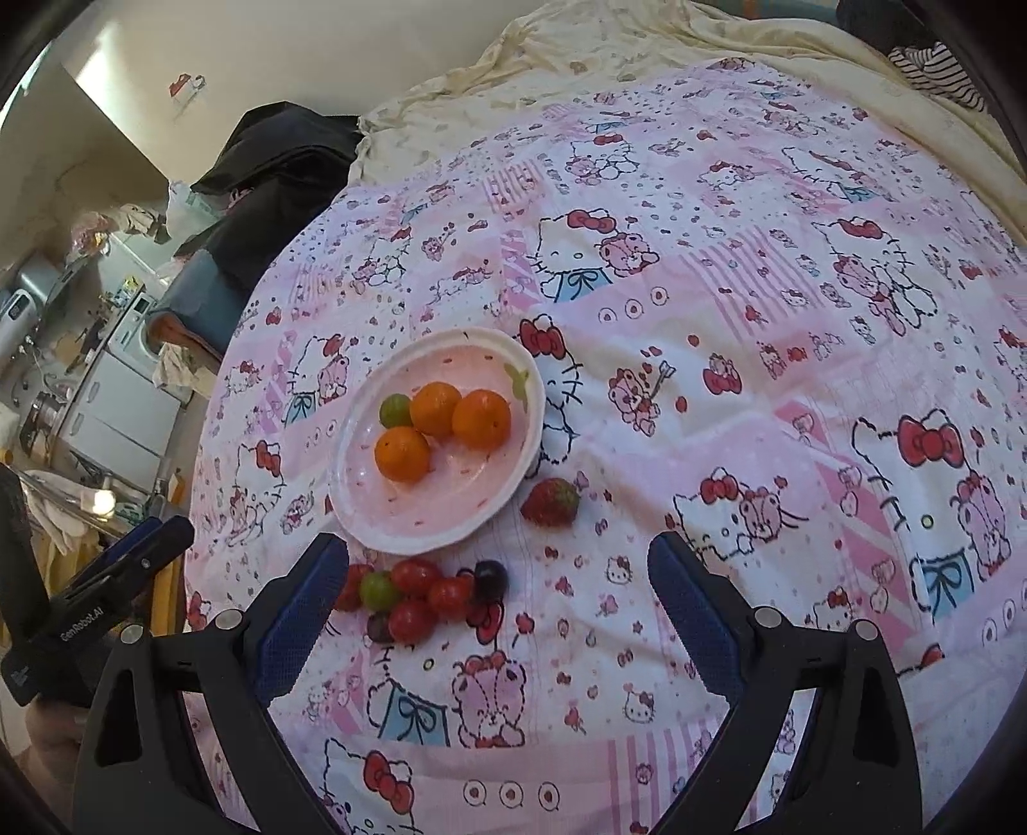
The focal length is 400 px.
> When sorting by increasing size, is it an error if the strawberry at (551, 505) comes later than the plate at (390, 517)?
Yes
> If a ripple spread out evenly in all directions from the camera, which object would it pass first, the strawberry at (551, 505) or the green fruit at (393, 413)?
The strawberry
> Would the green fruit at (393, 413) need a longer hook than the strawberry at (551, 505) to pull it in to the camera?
Yes
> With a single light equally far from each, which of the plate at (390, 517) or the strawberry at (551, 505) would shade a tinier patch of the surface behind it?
The strawberry
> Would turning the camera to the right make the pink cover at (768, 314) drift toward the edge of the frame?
No
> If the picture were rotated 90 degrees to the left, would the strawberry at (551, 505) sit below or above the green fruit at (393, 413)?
Above
